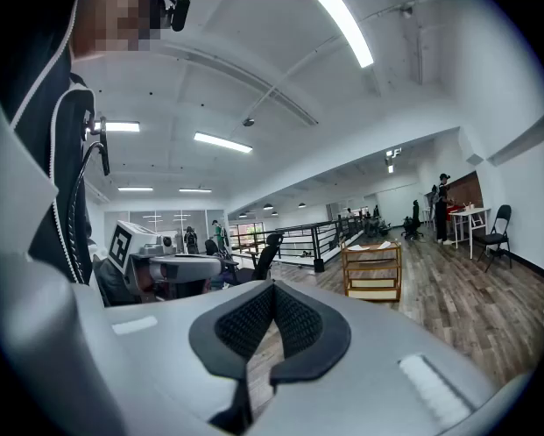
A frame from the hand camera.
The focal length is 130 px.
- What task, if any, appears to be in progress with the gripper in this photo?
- No specific manipulation task is evident, as the gripper is holding nothing and is simply facing a large room.
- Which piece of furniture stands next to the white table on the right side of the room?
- A black chair.
- depth check: pixel (391, 260) vs pixel (179, 144), which is farther
- pixel (179, 144)
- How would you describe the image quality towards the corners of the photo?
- The corners are dark and the view is visibly distorted, as is typical of a wide-angle fisheye lens.
